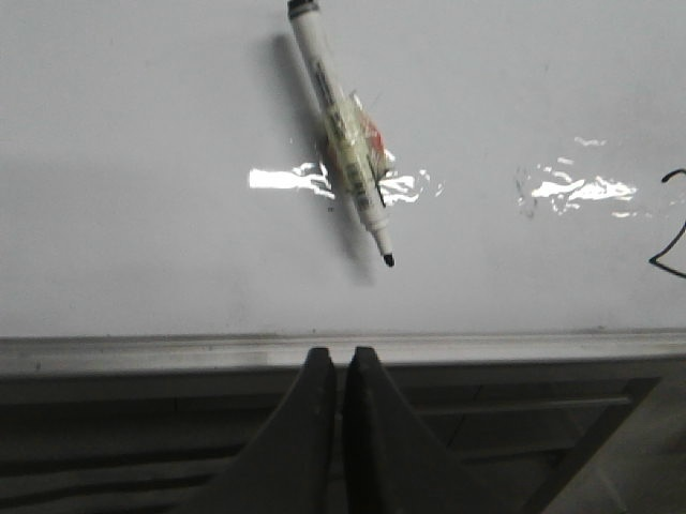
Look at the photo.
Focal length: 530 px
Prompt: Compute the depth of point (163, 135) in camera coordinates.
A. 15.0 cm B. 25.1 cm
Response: B. 25.1 cm

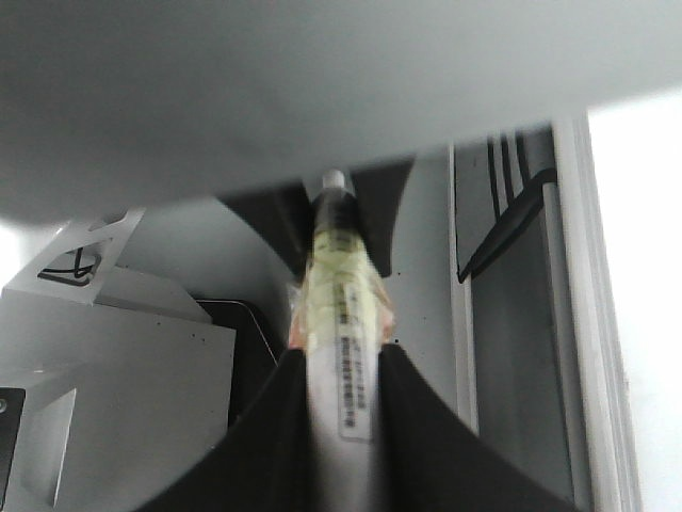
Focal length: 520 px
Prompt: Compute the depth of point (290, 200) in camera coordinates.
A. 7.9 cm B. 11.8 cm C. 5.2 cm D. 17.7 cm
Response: B. 11.8 cm

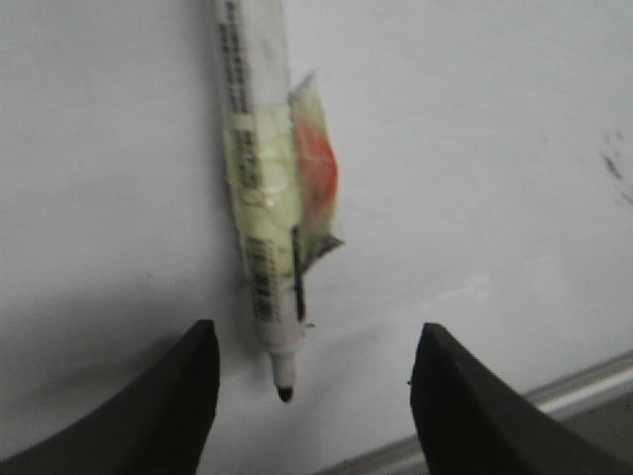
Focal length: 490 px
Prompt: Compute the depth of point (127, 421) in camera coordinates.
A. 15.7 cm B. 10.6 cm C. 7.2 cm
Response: C. 7.2 cm

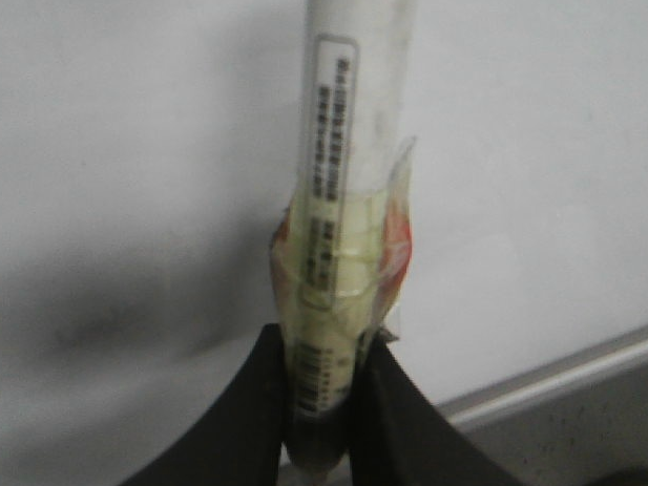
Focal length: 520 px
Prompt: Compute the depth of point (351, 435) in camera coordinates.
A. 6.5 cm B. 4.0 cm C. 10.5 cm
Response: C. 10.5 cm

